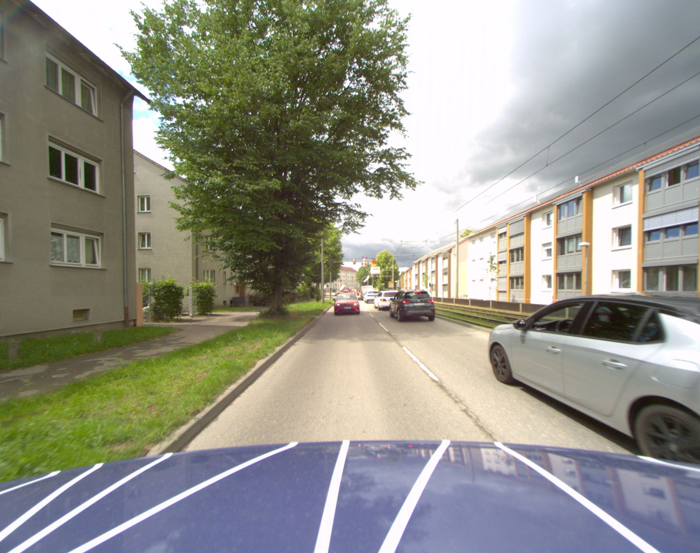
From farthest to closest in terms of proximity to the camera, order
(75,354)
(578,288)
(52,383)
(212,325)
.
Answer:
(578,288) → (212,325) → (75,354) → (52,383)

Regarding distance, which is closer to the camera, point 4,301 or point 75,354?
point 75,354

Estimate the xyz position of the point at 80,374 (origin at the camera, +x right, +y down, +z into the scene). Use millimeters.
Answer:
(-5306, 1925, 5652)

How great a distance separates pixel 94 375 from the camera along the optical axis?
5520 mm

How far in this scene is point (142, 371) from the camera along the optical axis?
207 inches

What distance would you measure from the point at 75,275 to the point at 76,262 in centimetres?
62

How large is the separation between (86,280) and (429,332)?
12.3 meters

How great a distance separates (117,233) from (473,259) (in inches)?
1508

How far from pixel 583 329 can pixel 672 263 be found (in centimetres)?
1800

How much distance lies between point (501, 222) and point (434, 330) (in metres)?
28.9

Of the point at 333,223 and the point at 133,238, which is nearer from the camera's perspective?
the point at 133,238

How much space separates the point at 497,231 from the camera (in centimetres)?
3369

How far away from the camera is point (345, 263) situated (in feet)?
160

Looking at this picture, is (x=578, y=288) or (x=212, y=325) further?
(x=578, y=288)

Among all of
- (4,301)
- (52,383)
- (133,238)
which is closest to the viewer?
(52,383)

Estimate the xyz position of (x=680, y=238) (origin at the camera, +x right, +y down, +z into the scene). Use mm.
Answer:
(16099, -1806, 14762)

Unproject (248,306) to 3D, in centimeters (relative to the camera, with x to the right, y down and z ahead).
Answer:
(-913, 276, 2629)

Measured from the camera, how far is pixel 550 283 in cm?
2547

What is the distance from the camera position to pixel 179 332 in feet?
37.2

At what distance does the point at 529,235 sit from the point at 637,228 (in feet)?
32.3

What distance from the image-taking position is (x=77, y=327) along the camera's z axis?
9.36m

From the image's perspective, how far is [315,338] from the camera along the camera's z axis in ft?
34.2

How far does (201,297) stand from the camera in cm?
1718
